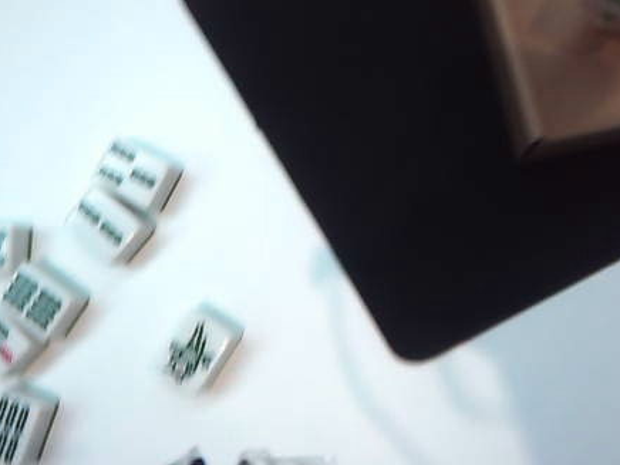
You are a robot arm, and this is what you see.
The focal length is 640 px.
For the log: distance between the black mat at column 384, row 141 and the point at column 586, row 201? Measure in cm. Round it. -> They're about 12 cm apart.
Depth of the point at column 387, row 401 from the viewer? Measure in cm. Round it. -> The point at column 387, row 401 sits about 37 cm away.
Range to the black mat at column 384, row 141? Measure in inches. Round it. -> It's about 15 in away.
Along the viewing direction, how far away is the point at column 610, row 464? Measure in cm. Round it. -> About 35 cm from the camera.
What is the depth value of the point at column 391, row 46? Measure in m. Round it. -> 0.39 m, roughly.
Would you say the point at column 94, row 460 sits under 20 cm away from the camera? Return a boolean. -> false
